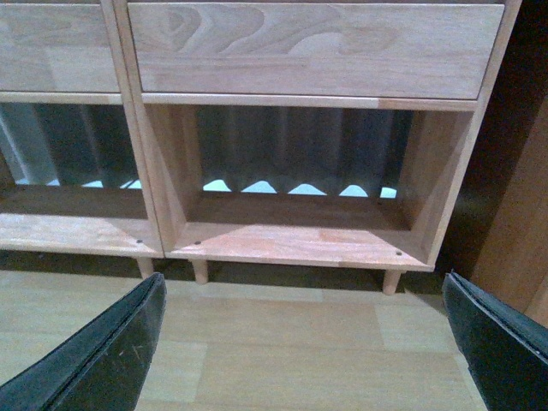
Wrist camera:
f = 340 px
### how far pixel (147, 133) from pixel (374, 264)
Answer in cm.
52.1 centimeters

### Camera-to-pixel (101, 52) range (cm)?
52.8 centimeters

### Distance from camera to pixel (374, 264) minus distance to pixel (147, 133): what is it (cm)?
13.2 centimeters

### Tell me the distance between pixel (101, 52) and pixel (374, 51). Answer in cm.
42.0 centimeters

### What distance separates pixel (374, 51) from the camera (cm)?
50.2 centimeters

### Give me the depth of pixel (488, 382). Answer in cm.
8.2 centimeters

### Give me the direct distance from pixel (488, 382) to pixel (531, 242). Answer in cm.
65.1 centimeters

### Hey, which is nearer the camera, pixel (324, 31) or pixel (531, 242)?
pixel (324, 31)

